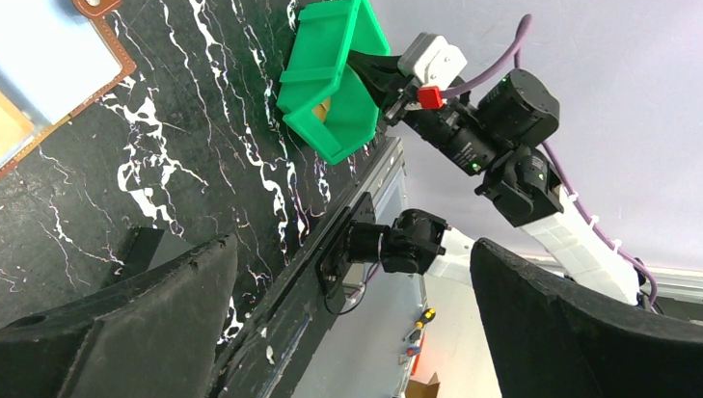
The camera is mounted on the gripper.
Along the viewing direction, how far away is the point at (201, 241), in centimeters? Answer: 38.4 centimeters
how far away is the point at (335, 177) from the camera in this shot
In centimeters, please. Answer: 62.2 centimeters
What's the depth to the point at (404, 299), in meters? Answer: 0.964 meters
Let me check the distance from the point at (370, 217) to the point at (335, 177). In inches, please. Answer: 5.7 inches
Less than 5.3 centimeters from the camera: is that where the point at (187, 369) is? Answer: No
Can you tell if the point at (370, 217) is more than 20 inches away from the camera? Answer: Yes
